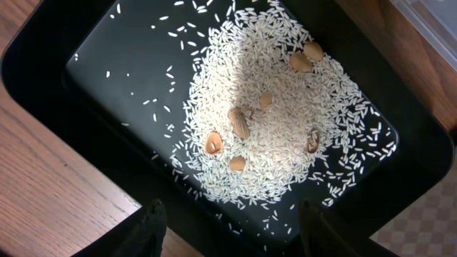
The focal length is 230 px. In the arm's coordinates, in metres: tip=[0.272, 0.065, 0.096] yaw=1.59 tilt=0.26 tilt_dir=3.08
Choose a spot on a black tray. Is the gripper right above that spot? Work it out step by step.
Black tray: at (39, 75)
Going straight down, the gripper lands at: (226, 145)
Error right in the picture ≈ -0.138 m
Error up in the picture ≈ 0.057 m
Picture right, in the arm's axes = (cos(yaw), sin(yaw)) = (cos(1.59), sin(1.59)) = (-0.019, 1.000)
Picture up, in the arm's axes = (-sin(yaw), cos(yaw)) = (-1.000, -0.019)
Move = error right × picture right + error up × picture up = -0.138 × (-0.019, 1.000) + 0.057 × (-1.000, -0.019) = (-0.054, -0.139) m
Target = tip + move = (0.272, 0.065) + (-0.054, -0.139) = (0.218, -0.074) m
Length of the move = √((-0.054)² + (-0.139)²) = 0.149 m
Lined up (within 0.02 m)? 0.149 ≥ 0.02, so no
